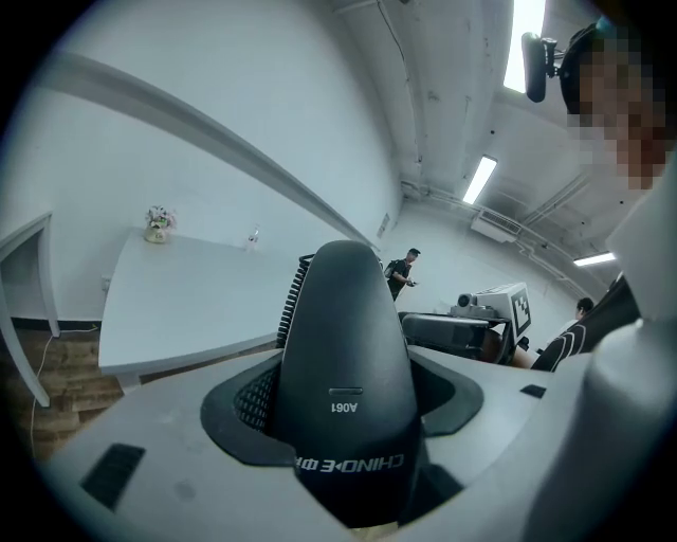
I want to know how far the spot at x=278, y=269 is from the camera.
113 cm
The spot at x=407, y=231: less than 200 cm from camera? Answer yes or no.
no
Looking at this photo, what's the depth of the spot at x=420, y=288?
338 cm
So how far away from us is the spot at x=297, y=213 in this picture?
154 cm
